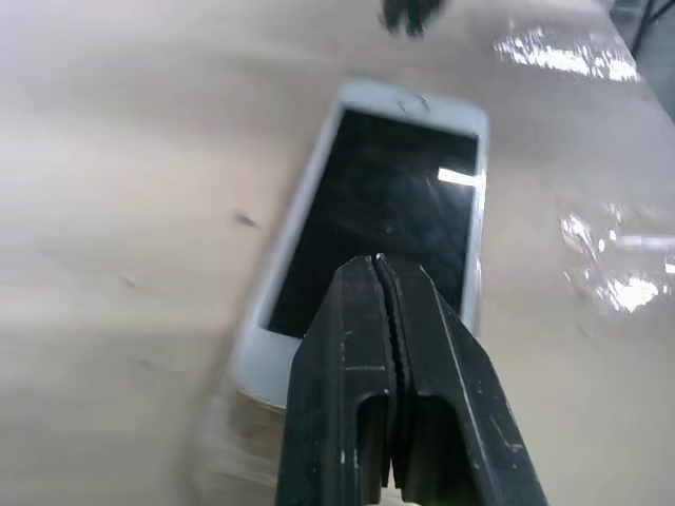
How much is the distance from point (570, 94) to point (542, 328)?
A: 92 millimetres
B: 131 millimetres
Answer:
B
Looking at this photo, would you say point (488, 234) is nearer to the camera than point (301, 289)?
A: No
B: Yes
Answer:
A
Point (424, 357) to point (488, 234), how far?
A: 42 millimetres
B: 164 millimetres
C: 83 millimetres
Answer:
C
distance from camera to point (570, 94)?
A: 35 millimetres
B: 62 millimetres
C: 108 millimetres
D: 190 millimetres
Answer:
D
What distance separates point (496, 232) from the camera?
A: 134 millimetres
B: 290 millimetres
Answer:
A
